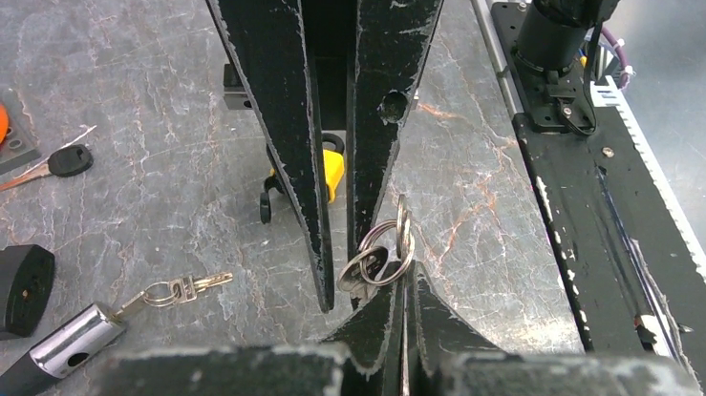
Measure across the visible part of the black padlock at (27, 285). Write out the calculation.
Physical span ≈ 5.6 cm
Edges: (27, 245), (27, 336)
Span in the image = 336 - 245 = 91 px
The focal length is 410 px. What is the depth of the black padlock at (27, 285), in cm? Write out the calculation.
Depth = focal length * physical span / span in the image = 410 * 5.6 / 91 = 25.2 cm
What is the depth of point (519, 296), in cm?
31.0
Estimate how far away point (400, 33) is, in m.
0.108
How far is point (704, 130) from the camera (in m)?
0.425
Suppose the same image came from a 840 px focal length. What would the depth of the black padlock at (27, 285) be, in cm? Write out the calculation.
Depth = focal length * physical span / span in the image = 840 * 5.6 / 91 = 51.7 cm
